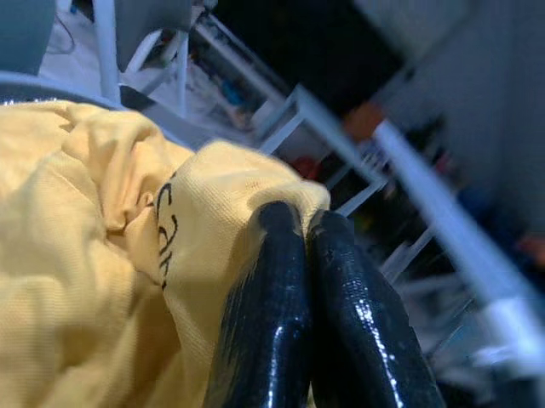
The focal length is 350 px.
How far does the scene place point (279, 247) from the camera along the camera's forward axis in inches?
2.69

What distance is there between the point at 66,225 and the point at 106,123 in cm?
11.8

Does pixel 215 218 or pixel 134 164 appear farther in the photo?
pixel 134 164

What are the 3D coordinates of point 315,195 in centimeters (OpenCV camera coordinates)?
(1.3, -0.2, 10.3)

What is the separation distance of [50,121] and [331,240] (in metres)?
0.235

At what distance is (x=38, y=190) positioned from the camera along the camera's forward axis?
5.62 inches

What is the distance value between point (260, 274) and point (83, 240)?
10.0 cm

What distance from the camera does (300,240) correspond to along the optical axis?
0.243 ft

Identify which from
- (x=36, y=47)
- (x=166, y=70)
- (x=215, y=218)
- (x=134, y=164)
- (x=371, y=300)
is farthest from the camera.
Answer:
(x=166, y=70)

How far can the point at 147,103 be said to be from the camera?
0.882m

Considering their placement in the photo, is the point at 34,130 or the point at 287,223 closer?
the point at 287,223

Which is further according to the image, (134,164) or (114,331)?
(134,164)

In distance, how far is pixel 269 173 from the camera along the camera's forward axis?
12.4cm

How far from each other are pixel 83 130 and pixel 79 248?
12.4 cm

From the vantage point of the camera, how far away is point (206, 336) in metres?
0.107

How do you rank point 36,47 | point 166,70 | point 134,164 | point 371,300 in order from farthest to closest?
1. point 166,70
2. point 36,47
3. point 134,164
4. point 371,300

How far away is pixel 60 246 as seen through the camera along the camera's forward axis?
4.89 inches

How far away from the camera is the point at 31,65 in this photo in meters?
0.378

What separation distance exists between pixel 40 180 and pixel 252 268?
0.129 meters

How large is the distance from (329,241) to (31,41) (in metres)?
0.417

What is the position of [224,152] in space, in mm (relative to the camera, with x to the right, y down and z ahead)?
(-23, -23, 161)

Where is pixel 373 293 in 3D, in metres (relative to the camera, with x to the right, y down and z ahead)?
(0.018, 0.016, 0.061)

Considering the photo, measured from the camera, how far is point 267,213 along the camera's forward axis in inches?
3.37
